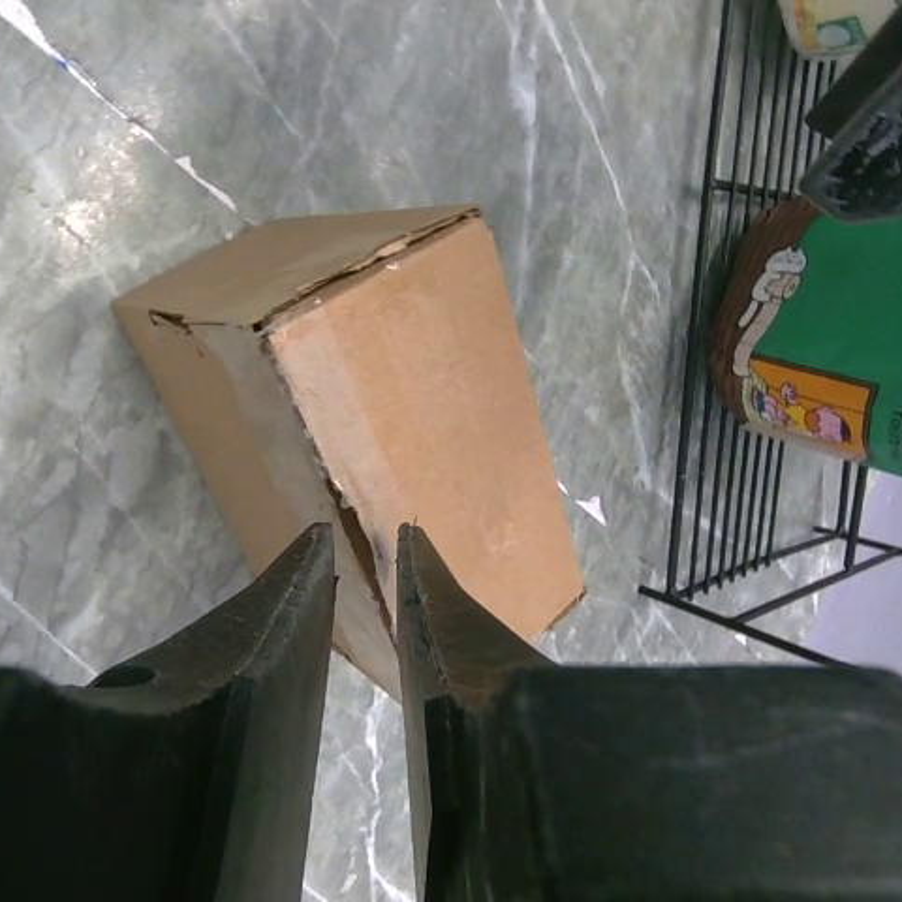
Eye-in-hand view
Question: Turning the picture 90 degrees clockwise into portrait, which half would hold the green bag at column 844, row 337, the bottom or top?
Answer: Bottom

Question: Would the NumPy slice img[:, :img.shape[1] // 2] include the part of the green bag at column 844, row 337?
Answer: No

